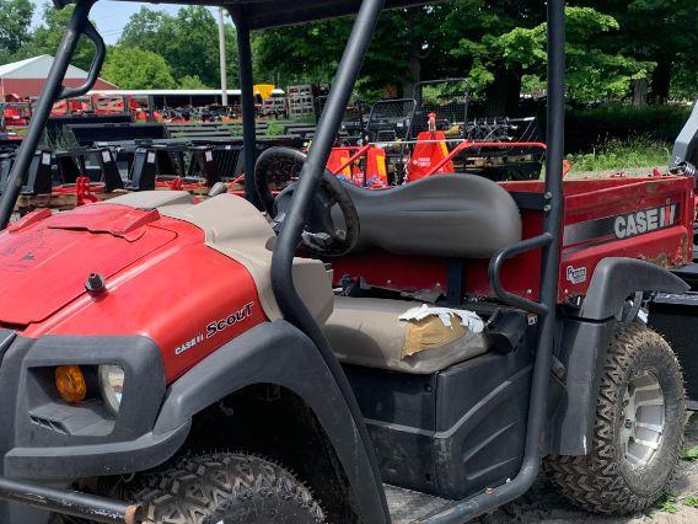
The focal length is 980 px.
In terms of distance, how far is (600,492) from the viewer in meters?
4.03

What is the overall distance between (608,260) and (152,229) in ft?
6.48

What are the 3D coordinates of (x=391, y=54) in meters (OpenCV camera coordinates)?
(0.86, -4.33, 20.94)

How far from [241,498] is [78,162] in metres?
10.5

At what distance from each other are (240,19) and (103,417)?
2285 mm

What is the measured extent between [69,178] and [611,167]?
12332 mm

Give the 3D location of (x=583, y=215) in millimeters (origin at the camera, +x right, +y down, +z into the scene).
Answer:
(922, -179, 3987)

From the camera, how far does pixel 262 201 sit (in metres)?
4.00

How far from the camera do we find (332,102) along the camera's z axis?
8.88 ft

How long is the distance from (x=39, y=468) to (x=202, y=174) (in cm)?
1072

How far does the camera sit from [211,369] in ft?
7.95

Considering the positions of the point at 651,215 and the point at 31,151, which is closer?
the point at 31,151

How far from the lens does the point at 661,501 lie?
4.43m

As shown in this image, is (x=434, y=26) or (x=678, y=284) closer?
(x=678, y=284)

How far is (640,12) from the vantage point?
2423 cm

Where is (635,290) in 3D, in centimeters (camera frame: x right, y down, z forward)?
(119, 12, 419)

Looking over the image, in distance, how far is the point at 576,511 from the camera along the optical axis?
4.28m

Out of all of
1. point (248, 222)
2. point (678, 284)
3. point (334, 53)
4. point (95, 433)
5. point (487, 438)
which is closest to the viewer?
point (95, 433)

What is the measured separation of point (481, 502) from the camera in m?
3.28

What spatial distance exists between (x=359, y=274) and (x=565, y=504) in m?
1.36

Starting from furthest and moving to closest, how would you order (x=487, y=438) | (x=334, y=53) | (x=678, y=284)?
(x=334, y=53)
(x=678, y=284)
(x=487, y=438)

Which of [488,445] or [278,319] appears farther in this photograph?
[488,445]

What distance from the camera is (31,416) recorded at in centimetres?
236
